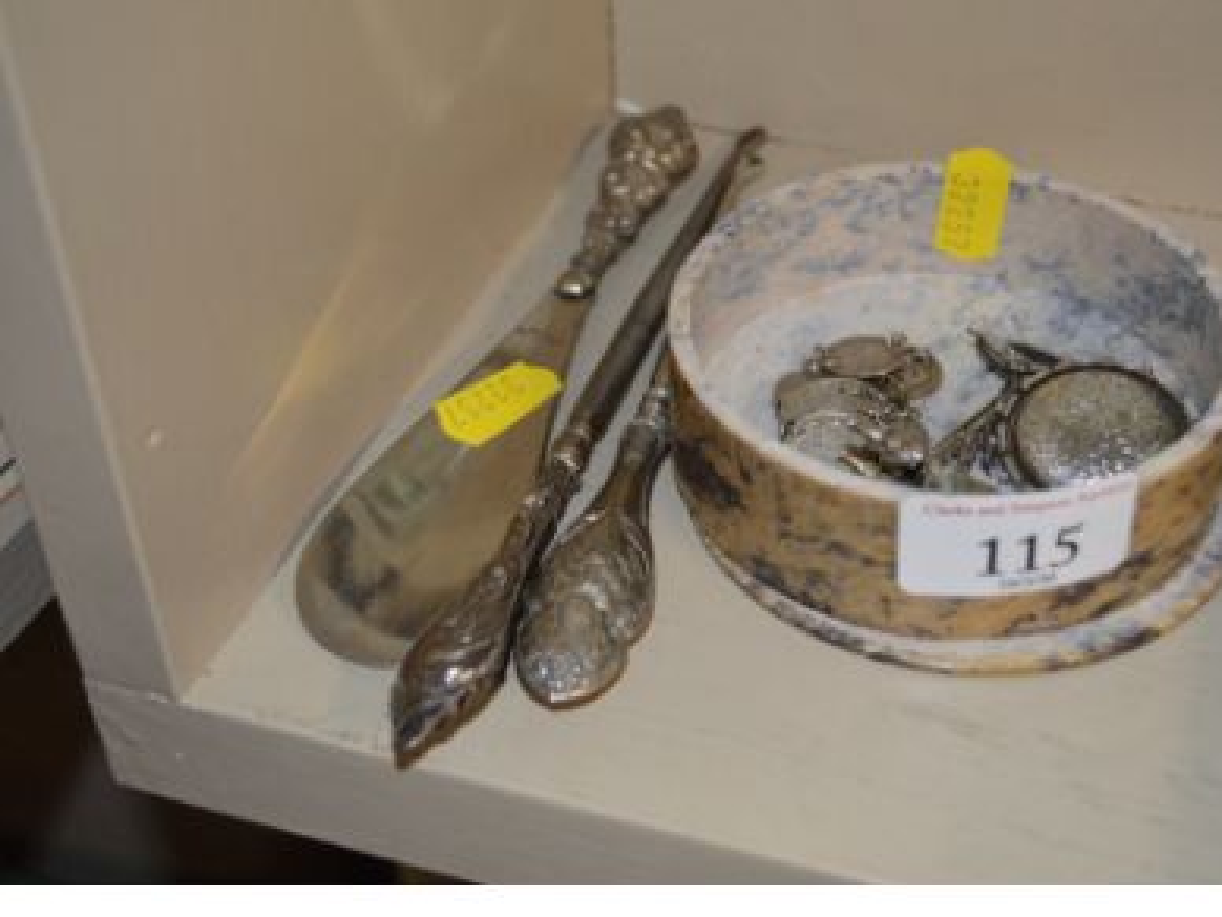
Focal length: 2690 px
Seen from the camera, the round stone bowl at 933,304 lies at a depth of 613 mm.
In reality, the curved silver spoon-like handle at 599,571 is 22 mm wide.
